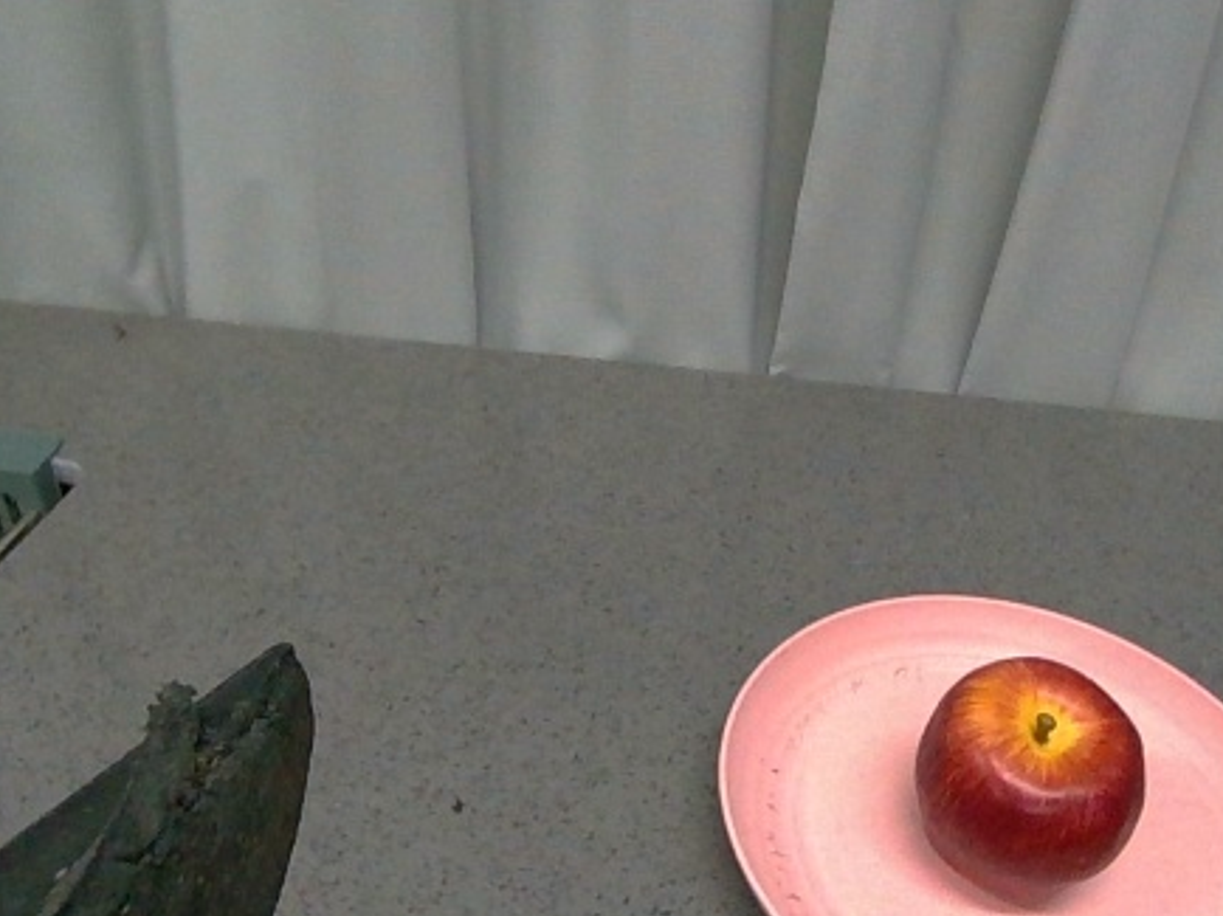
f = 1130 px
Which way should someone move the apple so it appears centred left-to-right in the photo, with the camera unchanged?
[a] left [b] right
a
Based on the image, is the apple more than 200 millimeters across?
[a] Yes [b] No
b
